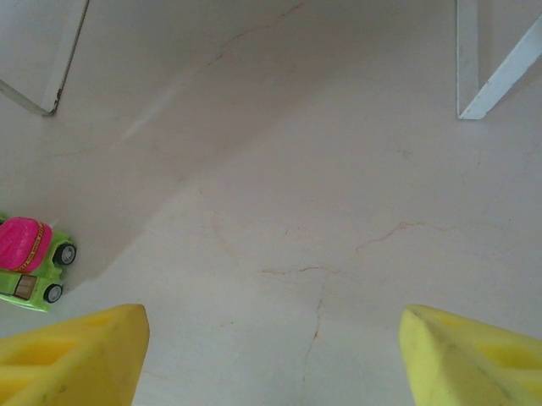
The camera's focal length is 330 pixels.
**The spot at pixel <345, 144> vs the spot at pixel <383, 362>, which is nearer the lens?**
spot at pixel <383, 362>

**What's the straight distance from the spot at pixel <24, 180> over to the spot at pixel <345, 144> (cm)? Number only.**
22.0

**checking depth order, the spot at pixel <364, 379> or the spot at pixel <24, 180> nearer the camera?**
spot at pixel <364, 379>

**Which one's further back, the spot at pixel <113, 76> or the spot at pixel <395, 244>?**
spot at pixel <113, 76>

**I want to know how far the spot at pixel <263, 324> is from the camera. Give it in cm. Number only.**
18.2

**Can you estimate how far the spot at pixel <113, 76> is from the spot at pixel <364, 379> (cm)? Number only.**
25.4

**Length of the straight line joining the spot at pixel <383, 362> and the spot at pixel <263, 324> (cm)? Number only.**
6.4

